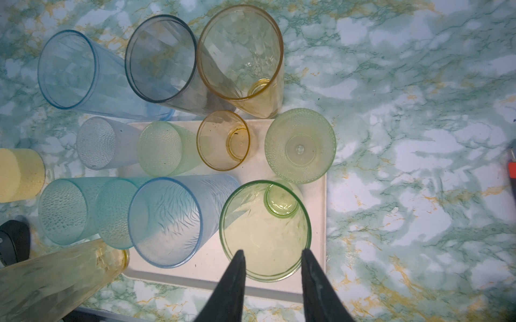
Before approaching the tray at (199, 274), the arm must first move 13cm to the left and 23cm down.
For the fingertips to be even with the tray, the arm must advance 14cm.
